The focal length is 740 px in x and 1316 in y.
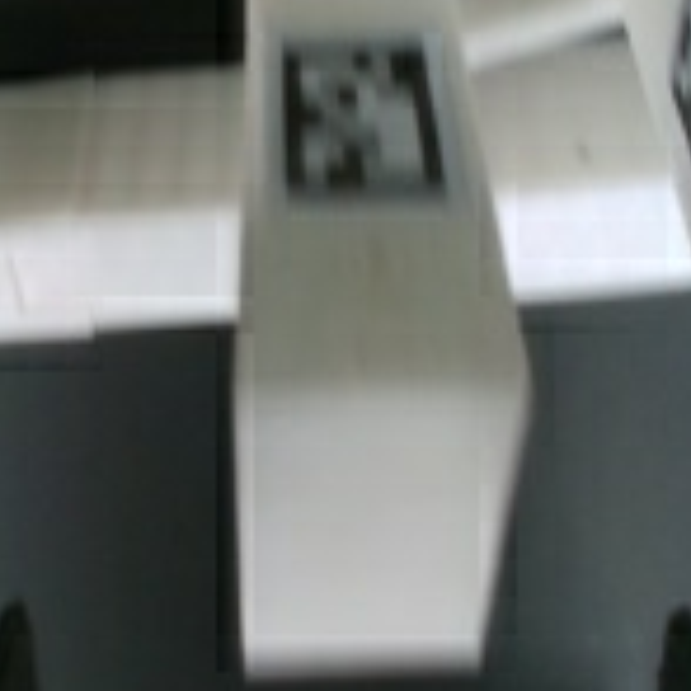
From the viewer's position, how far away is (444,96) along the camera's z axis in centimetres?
10.1

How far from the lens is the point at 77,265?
0.534ft

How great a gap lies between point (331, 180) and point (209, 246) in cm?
7.7

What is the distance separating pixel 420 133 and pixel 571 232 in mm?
82

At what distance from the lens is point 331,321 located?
8.2cm

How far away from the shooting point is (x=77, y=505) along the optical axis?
253 mm

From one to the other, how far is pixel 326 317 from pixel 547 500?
0.664 ft

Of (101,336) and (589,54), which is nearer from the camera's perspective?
(589,54)

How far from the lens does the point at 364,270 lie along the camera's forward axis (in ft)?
0.282

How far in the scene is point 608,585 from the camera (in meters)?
0.294

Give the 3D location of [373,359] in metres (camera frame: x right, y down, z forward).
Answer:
(0.003, 0.001, 0.080)

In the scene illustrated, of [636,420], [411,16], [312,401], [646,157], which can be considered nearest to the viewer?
[312,401]

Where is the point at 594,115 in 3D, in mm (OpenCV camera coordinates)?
(56, -29, 171)

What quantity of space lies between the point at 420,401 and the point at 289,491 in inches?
0.62

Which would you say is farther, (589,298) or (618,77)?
(589,298)

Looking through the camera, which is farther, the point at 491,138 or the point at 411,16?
the point at 491,138

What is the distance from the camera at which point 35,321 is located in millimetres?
169

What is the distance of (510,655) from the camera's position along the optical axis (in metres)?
0.314

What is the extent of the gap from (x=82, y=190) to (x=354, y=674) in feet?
0.628

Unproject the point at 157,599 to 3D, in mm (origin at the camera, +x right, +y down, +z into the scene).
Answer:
(-72, 54, 282)

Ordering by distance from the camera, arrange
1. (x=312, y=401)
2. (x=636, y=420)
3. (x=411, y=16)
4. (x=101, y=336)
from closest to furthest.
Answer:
(x=312, y=401) → (x=411, y=16) → (x=101, y=336) → (x=636, y=420)

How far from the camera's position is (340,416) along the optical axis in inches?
3.12
